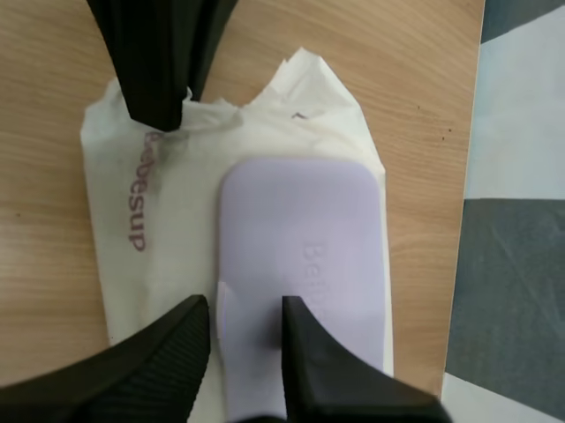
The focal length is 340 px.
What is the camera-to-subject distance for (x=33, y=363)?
5.35 inches

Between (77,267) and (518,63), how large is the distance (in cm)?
33.9

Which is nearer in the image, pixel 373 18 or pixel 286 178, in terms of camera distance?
pixel 286 178

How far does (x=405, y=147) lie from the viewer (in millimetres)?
241

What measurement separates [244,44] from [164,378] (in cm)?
15.9

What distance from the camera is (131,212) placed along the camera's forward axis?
0.417 feet

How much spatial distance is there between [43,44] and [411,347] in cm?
29.4

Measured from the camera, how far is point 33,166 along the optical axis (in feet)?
0.430

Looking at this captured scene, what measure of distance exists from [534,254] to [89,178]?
0.294 metres

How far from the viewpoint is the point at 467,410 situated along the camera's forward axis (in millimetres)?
271

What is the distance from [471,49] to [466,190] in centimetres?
11.2

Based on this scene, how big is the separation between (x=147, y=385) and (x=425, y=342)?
26.2 centimetres

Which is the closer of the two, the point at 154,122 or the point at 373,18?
the point at 154,122

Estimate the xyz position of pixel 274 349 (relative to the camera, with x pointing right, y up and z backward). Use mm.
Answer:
(-3, -48, -121)

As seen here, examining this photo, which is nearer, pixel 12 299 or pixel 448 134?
pixel 12 299

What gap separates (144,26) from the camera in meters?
0.094

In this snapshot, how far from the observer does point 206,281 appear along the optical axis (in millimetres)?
119

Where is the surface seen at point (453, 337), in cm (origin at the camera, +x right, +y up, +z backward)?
(14.3, -10.4, -28.7)

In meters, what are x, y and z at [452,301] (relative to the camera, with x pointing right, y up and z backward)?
(0.144, -0.075, -0.292)

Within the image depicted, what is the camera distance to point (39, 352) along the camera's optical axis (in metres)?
0.136

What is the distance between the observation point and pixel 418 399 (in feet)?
0.170

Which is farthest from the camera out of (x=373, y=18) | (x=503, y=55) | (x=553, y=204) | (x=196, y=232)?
(x=503, y=55)

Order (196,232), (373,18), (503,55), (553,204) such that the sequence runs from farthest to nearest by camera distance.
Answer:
(503,55)
(553,204)
(373,18)
(196,232)
